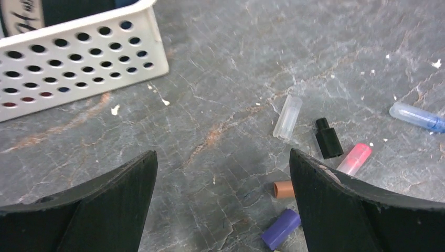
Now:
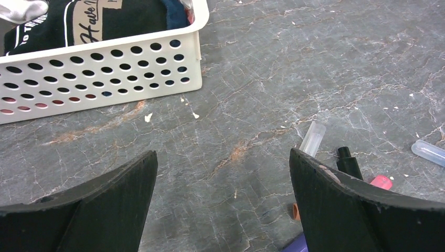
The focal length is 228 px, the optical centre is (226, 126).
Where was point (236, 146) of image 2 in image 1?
[211, 130]
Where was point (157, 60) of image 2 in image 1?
[111, 46]
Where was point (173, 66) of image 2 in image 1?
[132, 52]
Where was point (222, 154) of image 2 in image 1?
[197, 139]
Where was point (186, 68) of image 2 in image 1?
[146, 52]
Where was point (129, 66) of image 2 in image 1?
[81, 57]
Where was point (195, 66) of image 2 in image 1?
[156, 49]
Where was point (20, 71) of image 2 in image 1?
out of view
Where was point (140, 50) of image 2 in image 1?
[88, 37]
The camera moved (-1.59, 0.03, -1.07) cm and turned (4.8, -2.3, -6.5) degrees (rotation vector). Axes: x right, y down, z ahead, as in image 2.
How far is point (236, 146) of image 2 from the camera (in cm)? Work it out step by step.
In image 1: (211, 130)
Lens distortion: small
Corrected for the turn = (211, 130) rotated by (-4.8, 2.3, 6.5) degrees = (219, 148)
Disparity in x = 219 - 236 = -17 px
Pixels from centre = 219 - 226 = -7 px
Depth = (focal length * move right - pixels from centre * move ahead) / disparity = (228 * (-1.59) - (-7) * (-1.07)) / (-17) = (-362.52 - 7.49) / (-17) = -370.01 / (-17) = 21.8 cm
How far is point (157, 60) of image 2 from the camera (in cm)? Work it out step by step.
In image 1: (111, 46)
Lens distortion: small
Corrected for the turn = (111, 46) rotated by (-4.8, 2.3, 6.5) degrees = (133, 57)
Disparity in x = 133 - 157 = -24 px
Pixels from centre = 133 - 226 = -93 px
Depth = (focal length * move right - pixels from centre * move ahead) / disparity = (228 * (-1.59) - (-93) * (-1.07)) / (-24) = (-362.52 - 99.51) / (-24) = -462.03 / (-24) = 19.3 cm
